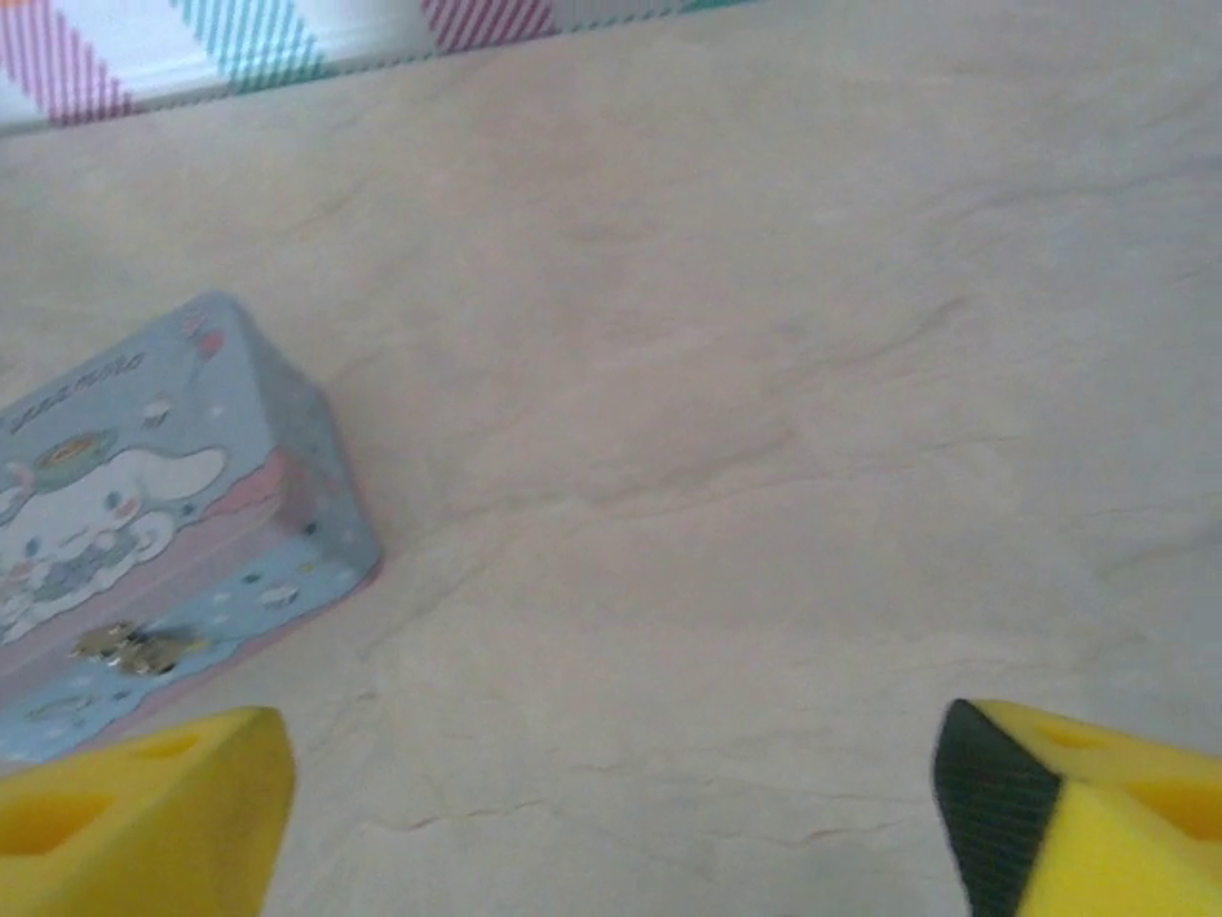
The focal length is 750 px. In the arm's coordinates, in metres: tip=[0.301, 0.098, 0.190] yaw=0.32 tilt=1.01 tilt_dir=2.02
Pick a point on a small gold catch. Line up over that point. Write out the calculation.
Small gold catch: pixel (123, 650)
Going straight down, the gripper lands at: (732, 844)
Offset right in the picture ≈ -0.213 m
Offset up in the picture ≈ 0.065 m
Picture right, in the arm's axes = (cos(yaw), sin(yaw)) = (cos(0.32), sin(0.32)) = (0.949, 0.315)
Picture up, in the arm's axes = (-sin(yaw), cos(yaw)) = (-0.315, 0.949)
Move = offset right · picture right + offset up · picture up = -0.213 · (0.949, 0.315) + 0.065 · (-0.315, 0.949) = (-0.223, -0.005) m
Goal = tip + move = (0.301, 0.098) + (-0.223, -0.005) = (0.078, 0.093) m
Distance to move = √((-0.223)² + (-0.005)²) = 0.223 m
Lined up to begin with (within 0.02 m)? 0.223 ≥ 0.02, so no
